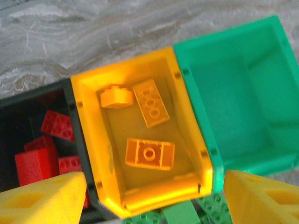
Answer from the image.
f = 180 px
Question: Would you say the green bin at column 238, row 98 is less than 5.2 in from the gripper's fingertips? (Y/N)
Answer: N.

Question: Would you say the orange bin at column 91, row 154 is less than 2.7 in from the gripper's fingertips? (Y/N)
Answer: N.

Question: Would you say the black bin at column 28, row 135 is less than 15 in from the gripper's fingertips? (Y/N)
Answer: Y.

